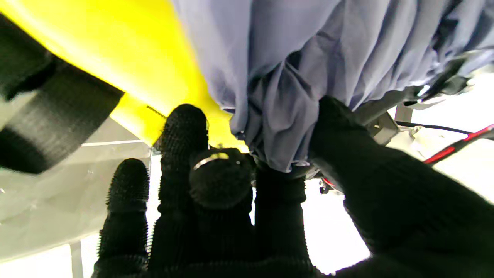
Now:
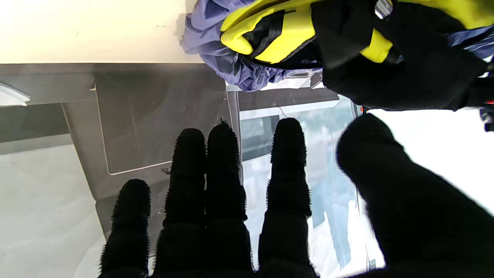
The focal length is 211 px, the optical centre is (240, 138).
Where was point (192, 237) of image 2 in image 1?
on the gripper
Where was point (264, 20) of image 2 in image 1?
moved
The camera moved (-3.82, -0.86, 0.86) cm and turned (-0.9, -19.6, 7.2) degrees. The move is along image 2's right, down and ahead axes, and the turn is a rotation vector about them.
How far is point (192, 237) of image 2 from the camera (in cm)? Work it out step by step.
Same point in image 1: it moves with the camera, so can't triangulate
Depth: about 8.3 cm
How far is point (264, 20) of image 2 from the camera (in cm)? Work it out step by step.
Same point in image 1: it moved, so can't triangulate
Depth: about 20.7 cm
